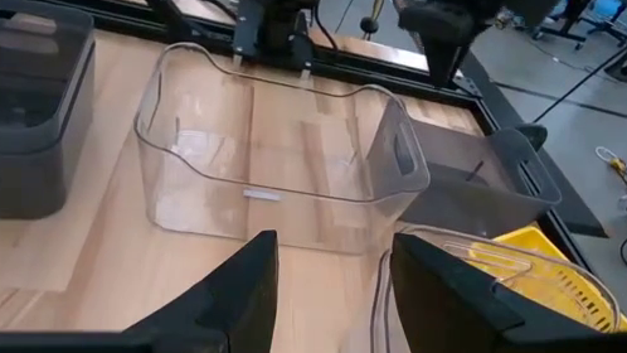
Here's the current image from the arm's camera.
Which is the far one, the spot at [497, 92] or the spot at [438, 222]?
the spot at [497, 92]
How far is the spot at [247, 145] away from the spot at [497, 92]?
114.7 in
What's the distance from my viewpoint to the spot at [550, 91]?
130.7 in
How far away from the viewer does the spot at [186, 192] sit?
16.0 in
So how far away from us is the spot at [393, 88] in this picture?
27.5 in
